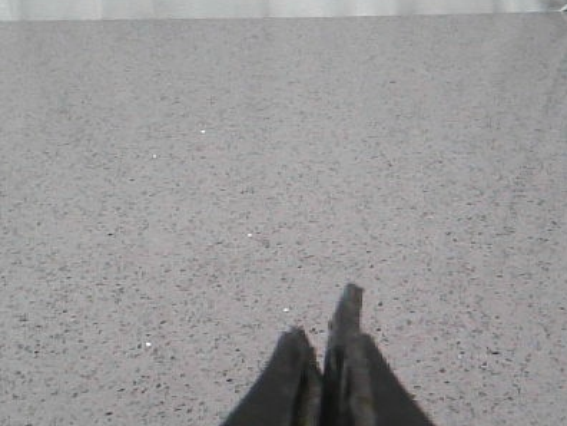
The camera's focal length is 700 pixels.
Tell me the distance from the viewpoint to pixel (347, 159).
a. 12 inches
b. 20 inches
b
How far away does pixel (199, 264) sit from the point where this was shot?
a. 16 inches
b. 27 inches
a
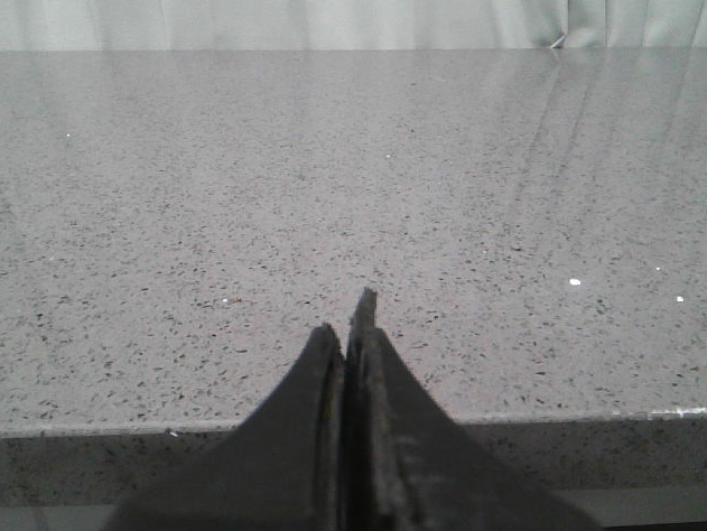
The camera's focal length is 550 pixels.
Tell me the distance from the viewpoint to pixel (245, 198).
a. 13 inches
b. 23 inches
a
How far away does pixel (554, 204) sit from the point where this was shot?
a. 27 inches
b. 13 inches
b
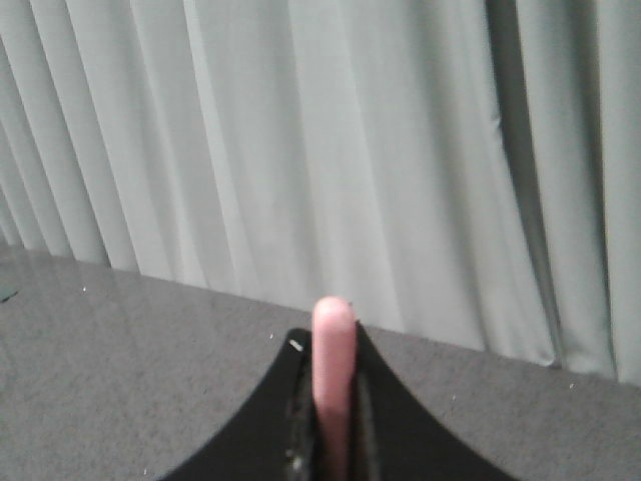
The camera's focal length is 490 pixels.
Tell me the distance from the viewpoint to pixel (269, 160).
a. 59 inches
b. 29 inches
b
How far away does pixel (408, 95) sit from the point where this was shot?
a. 105 inches
b. 22 inches
c. 10 inches
d. 49 inches
b
